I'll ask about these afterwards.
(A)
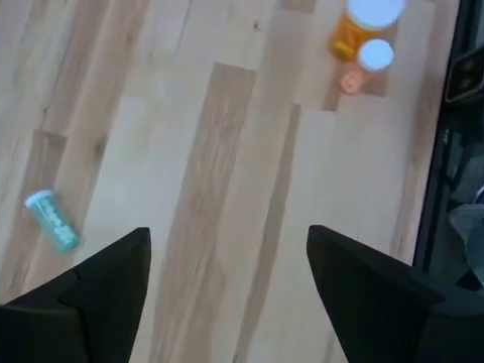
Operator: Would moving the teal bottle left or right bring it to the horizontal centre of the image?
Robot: right
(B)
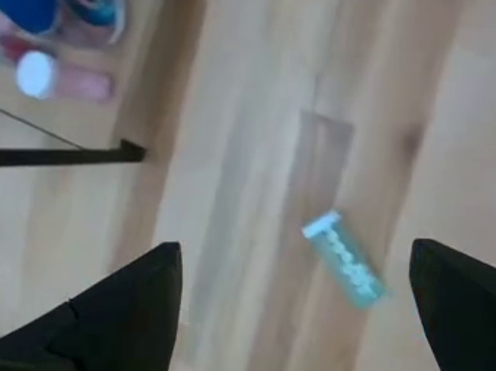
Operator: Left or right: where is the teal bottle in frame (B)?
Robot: right
